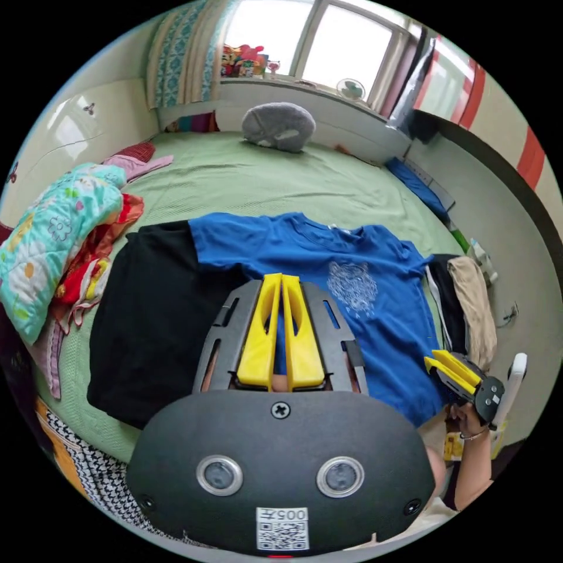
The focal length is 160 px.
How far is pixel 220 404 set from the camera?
47 mm

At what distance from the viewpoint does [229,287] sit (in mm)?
289

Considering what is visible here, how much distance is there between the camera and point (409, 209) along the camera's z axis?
837 mm

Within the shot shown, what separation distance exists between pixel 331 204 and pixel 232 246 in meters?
0.488

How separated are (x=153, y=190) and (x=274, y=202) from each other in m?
0.541

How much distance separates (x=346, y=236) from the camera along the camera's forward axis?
0.491 m

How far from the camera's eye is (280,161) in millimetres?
810

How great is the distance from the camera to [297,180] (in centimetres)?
68.5

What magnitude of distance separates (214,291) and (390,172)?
2.069m

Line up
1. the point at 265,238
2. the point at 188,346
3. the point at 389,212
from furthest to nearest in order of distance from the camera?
the point at 389,212, the point at 265,238, the point at 188,346

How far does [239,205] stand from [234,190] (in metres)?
0.115

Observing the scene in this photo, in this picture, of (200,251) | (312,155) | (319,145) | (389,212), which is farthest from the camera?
(319,145)

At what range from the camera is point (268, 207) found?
0.512m

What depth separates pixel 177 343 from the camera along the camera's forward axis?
221 mm

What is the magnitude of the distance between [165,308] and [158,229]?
0.802 feet

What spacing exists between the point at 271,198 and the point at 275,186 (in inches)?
4.46

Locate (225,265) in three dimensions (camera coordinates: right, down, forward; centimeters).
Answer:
(-10.5, -3.7, 28.6)

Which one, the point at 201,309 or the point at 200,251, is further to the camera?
the point at 200,251

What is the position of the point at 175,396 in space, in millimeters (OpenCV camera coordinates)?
(-165, 169, 185)

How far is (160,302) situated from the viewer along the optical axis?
240 millimetres

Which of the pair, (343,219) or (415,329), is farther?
(343,219)

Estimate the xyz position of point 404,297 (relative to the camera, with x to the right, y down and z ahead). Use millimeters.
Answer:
(381, 35, 432)

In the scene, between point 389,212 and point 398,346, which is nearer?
point 398,346
